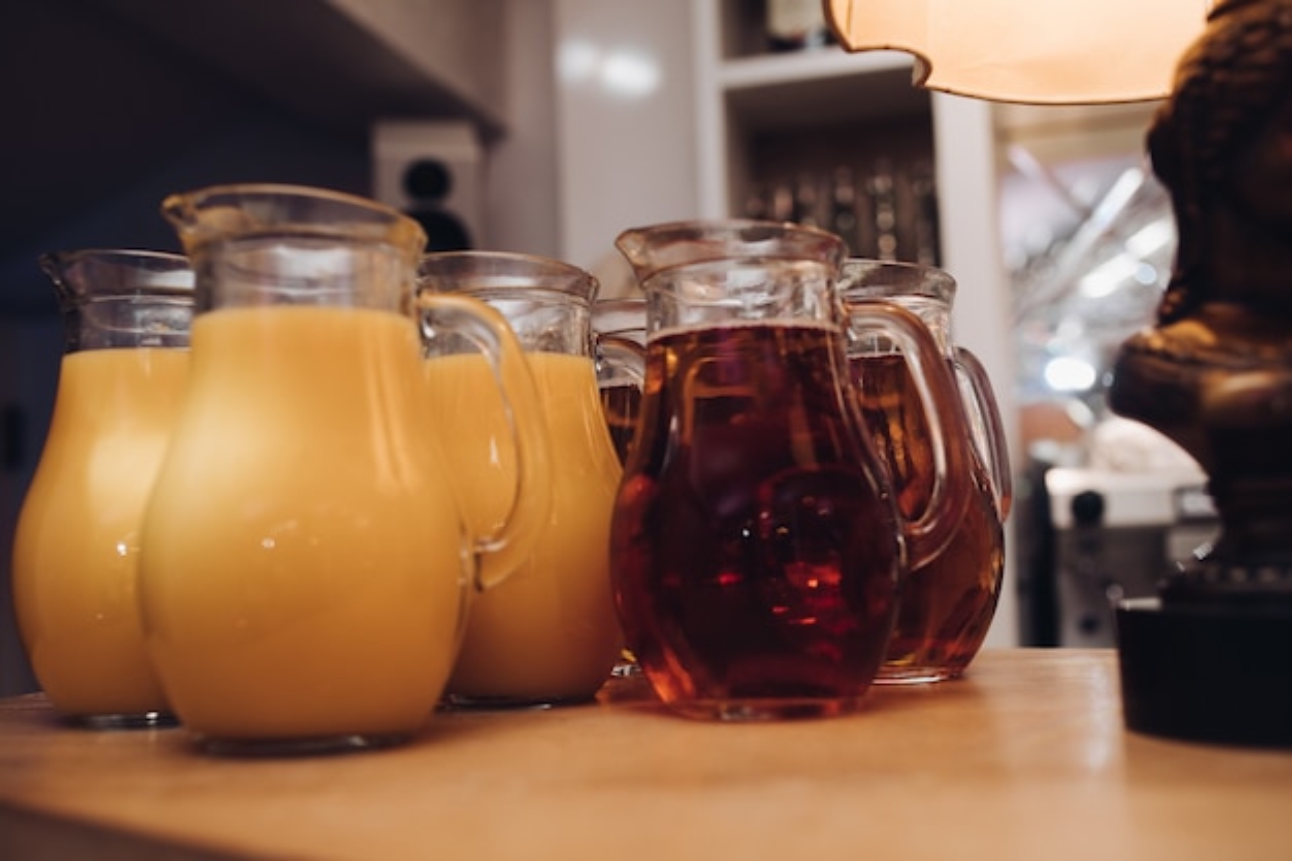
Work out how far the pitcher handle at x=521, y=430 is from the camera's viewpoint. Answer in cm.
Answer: 80.9 cm.
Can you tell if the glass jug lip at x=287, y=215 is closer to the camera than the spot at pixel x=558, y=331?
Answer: Yes.
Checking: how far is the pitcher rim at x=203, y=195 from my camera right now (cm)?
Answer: 77.6 cm.
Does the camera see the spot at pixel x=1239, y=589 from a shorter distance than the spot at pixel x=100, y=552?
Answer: Yes.
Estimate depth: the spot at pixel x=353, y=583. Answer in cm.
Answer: 75.0 cm.
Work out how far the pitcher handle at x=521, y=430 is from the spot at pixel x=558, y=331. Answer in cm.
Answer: 11.0 cm.
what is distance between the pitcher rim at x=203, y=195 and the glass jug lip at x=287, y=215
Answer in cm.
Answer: 3.4 cm.
